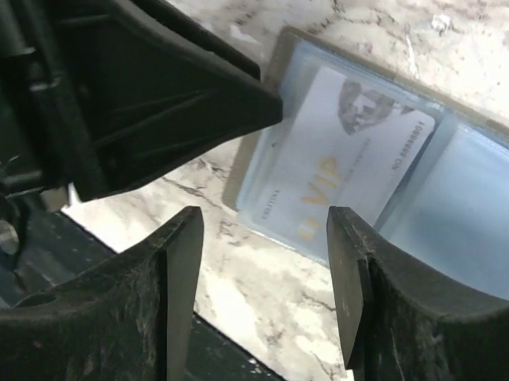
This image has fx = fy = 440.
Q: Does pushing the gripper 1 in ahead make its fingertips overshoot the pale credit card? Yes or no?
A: no
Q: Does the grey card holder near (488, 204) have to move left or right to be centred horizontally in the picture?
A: left
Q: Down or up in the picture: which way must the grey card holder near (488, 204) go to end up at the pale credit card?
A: up
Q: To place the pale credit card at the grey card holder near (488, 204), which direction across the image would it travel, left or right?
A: right
